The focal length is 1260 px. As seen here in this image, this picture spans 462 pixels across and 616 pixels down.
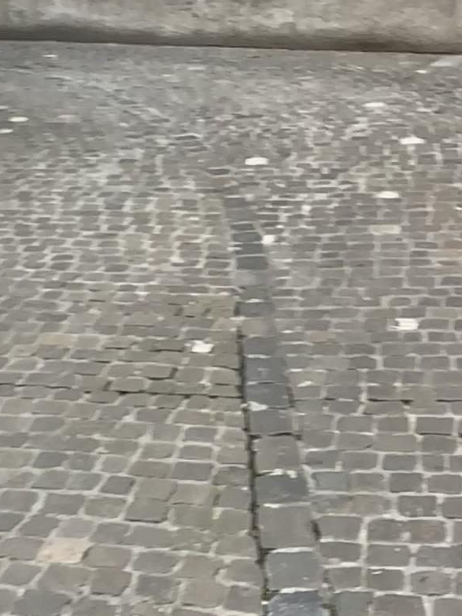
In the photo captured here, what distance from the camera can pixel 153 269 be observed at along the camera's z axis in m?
4.64

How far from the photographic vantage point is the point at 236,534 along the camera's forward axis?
9.44 ft

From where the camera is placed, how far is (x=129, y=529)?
291cm

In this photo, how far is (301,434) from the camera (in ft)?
10.9

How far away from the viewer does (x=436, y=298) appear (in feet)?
13.7

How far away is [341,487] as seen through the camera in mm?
3061
